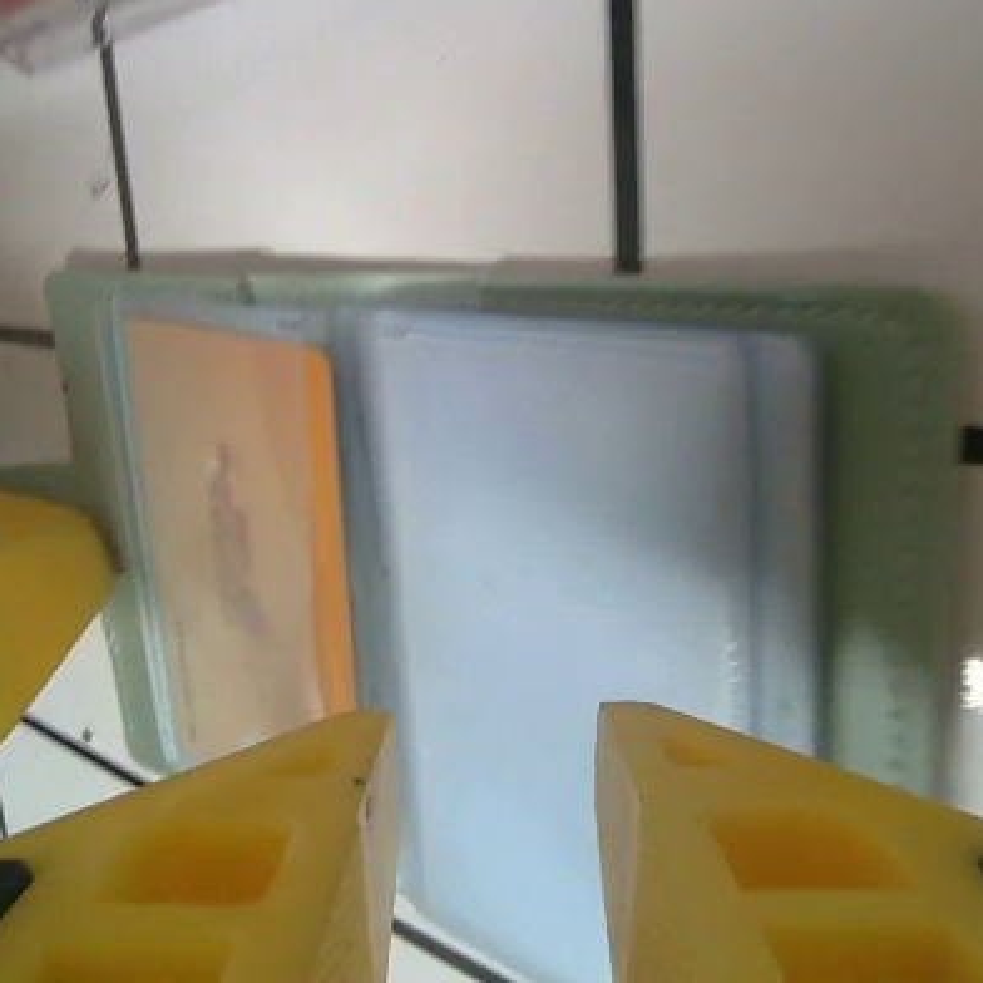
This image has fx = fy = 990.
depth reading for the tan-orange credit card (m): 0.16
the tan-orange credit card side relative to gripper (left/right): left
